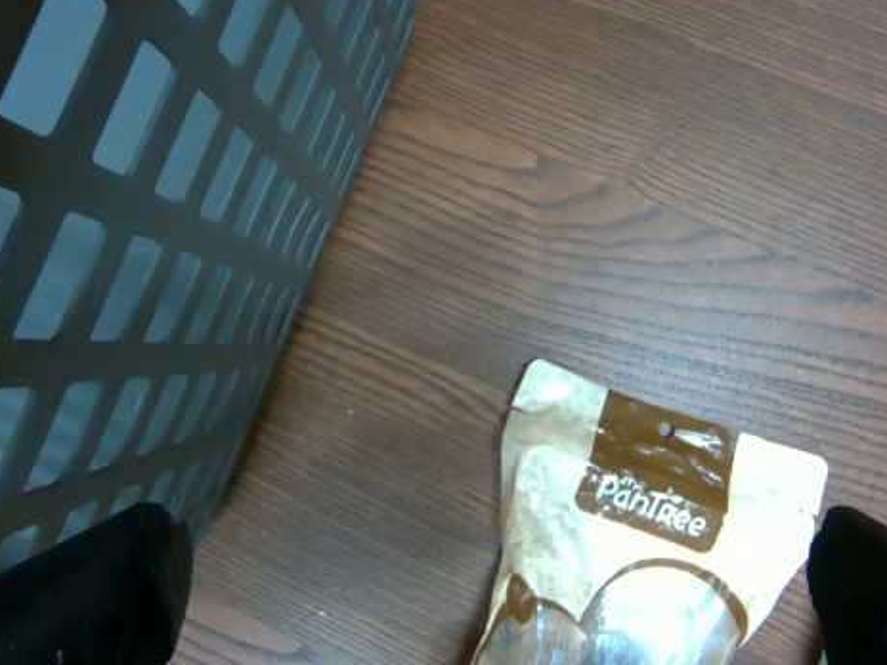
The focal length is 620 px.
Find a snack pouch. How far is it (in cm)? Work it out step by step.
Position in the image: (660, 505)
Endpoints: (502, 510), (786, 581)
Apparent size = sqrt((786 - 502)^2 + (581 - 510)^2) = 293 px
Physical size: about 14.4 cm
Depth = focal length * physical size / apparent size = 620 * 14.4 / 293 = 30.5 cm
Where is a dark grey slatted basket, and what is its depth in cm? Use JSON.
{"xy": [117, 121], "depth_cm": 12.2}
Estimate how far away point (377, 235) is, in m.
0.34
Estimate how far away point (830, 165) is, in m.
0.33
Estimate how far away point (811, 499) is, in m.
0.31
